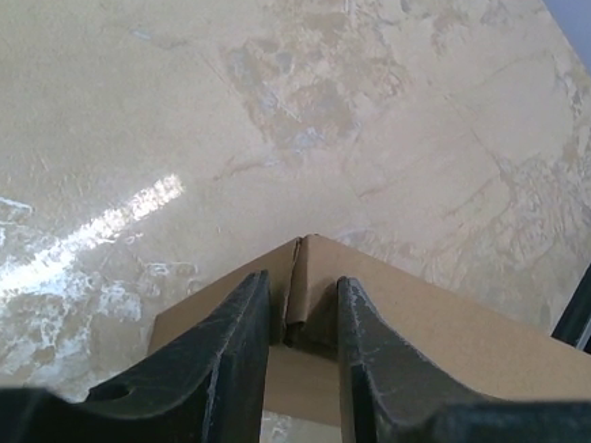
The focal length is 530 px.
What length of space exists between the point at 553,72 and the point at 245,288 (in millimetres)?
480

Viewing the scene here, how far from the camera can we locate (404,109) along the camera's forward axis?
0.377 metres

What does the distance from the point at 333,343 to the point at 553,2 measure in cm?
57.6

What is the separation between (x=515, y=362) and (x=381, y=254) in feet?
0.526

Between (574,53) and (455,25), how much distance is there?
0.181 metres

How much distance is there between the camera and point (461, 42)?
1.423 feet

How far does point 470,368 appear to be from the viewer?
0.163 meters

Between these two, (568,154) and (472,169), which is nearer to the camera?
(472,169)

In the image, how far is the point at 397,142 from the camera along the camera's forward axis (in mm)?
364

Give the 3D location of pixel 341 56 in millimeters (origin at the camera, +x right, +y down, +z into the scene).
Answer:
(32, -114, 361)

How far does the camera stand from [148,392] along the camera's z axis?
0.075 metres

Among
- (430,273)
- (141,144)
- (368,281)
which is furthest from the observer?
(430,273)

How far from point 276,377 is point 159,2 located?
0.227 m

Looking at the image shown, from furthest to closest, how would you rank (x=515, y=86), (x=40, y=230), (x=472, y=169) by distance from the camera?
(x=515, y=86) > (x=472, y=169) > (x=40, y=230)

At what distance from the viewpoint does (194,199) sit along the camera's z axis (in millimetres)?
280

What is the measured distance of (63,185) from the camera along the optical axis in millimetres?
251

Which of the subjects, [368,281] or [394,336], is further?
[368,281]

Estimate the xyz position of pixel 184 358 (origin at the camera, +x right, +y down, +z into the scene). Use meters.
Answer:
(-0.018, 0.023, 0.090)

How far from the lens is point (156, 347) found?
237 mm

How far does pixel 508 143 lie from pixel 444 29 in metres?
0.109

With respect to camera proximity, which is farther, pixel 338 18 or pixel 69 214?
pixel 338 18

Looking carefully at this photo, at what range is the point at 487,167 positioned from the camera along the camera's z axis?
405mm

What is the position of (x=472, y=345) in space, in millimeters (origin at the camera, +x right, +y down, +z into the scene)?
(56, 40, 167)
